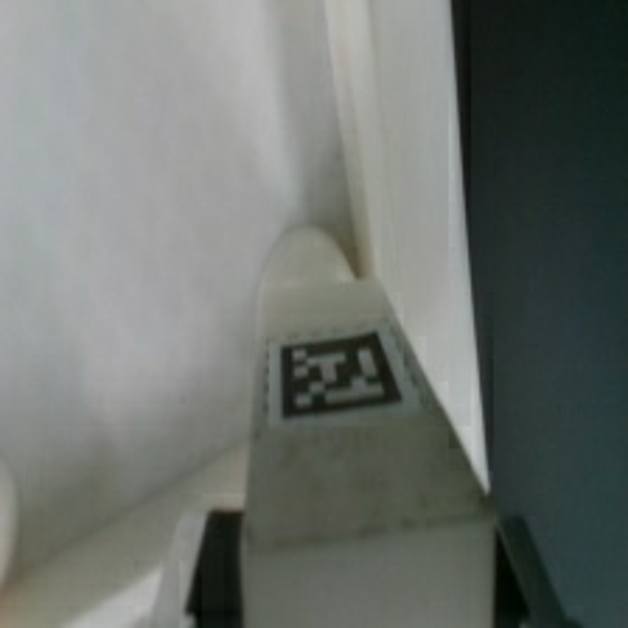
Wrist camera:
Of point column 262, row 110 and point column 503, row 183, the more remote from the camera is point column 503, row 183.
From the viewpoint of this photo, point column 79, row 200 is 13.2 centimeters away.
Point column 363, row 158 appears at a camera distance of 11.8 centimeters.
